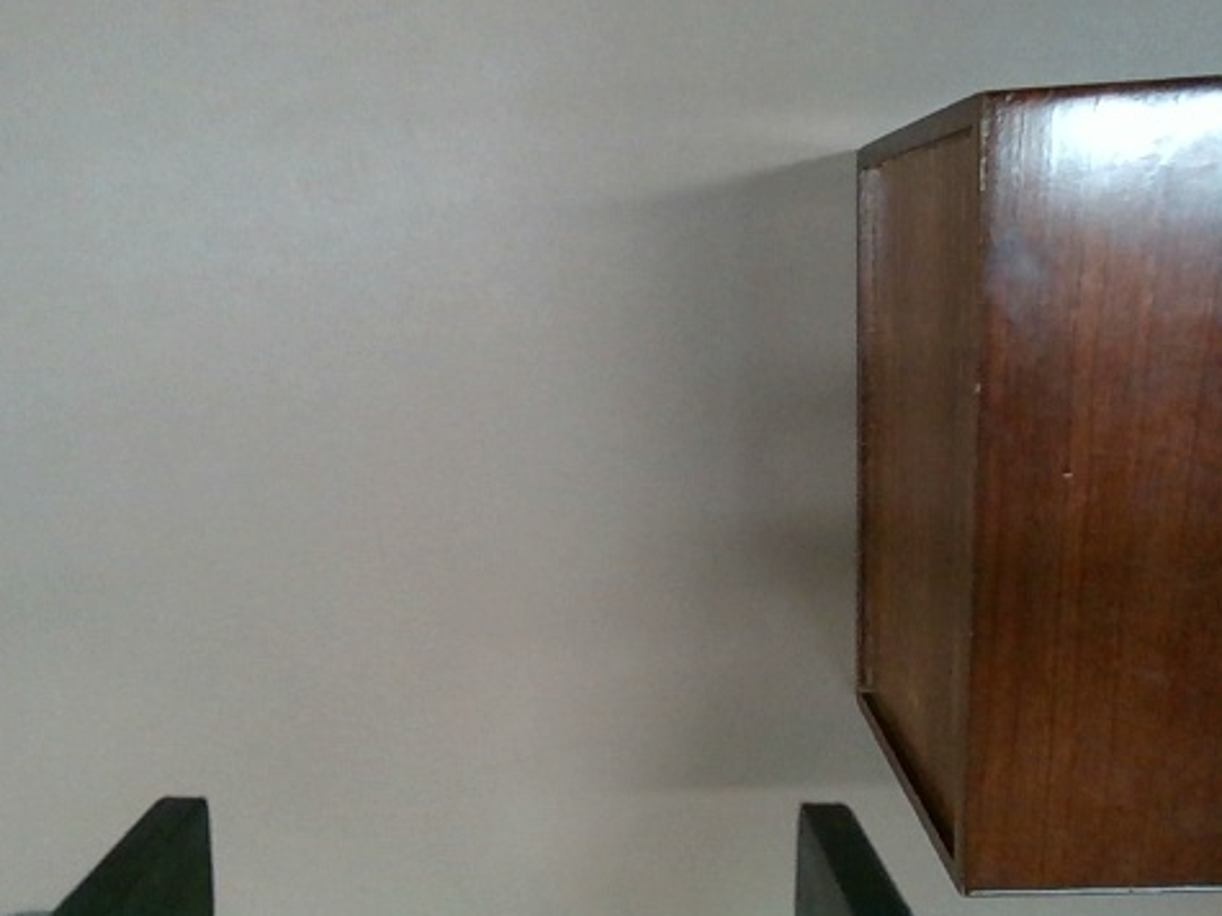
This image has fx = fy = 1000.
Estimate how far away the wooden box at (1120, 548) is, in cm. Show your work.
Real size ≈ 33.7 cm
Edges: (1120, 86), (1120, 886)
Size in pixels = 886 - 86 = 800 px
Depth = focal length · real size / size in pixels = 1000 · 33.7 / 800 = 42.1 cm
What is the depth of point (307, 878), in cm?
69.8
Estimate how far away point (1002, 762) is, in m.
0.431
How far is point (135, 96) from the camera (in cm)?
59.5
